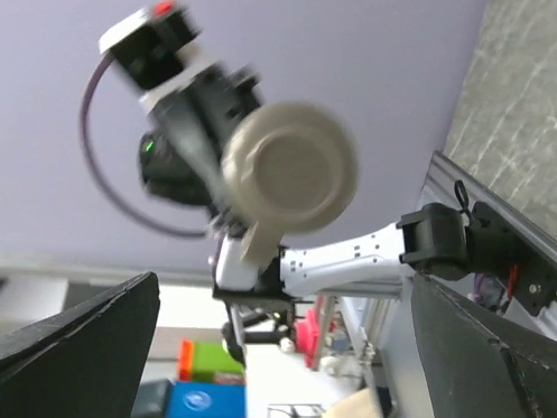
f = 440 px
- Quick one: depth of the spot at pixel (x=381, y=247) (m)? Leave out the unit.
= 0.567
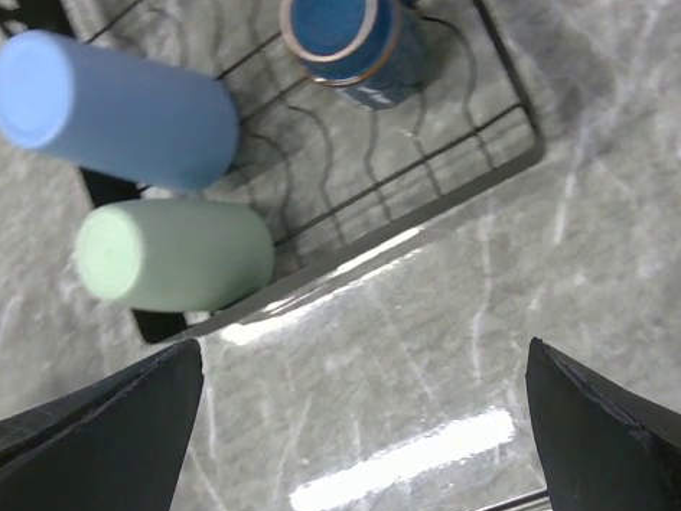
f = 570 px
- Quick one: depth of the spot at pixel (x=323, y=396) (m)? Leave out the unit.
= 0.412
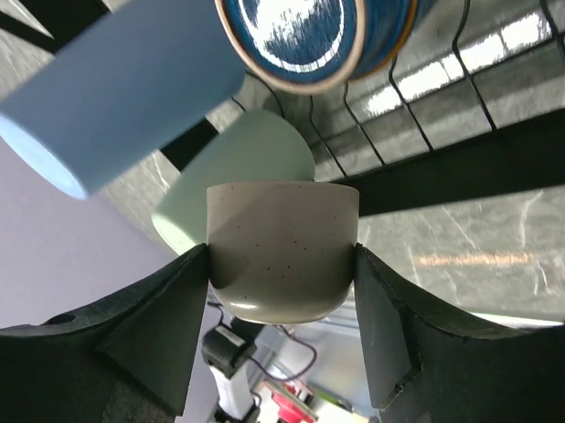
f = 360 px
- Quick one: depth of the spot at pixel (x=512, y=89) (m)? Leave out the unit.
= 0.177
